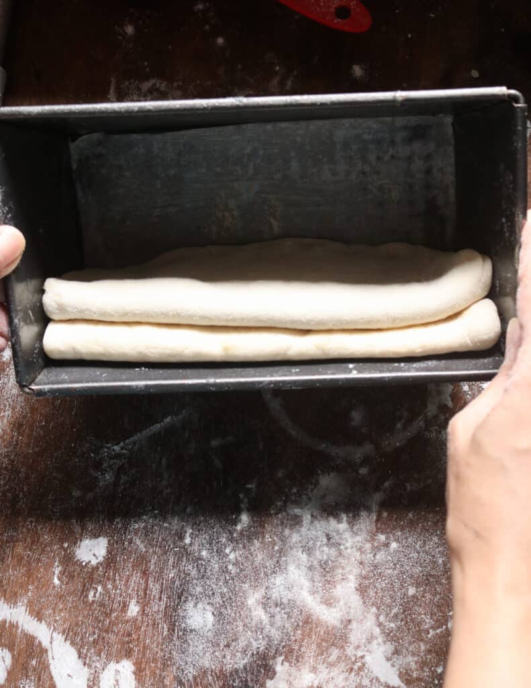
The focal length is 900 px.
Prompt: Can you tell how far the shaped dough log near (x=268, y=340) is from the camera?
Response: 40.6 cm

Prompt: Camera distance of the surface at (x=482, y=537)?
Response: 34.0 cm

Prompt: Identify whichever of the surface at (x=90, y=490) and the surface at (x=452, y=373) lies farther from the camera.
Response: the surface at (x=90, y=490)

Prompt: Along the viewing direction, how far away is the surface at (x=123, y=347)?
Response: 40.7 cm

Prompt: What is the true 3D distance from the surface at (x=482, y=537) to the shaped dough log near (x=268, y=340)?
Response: 12.9 cm

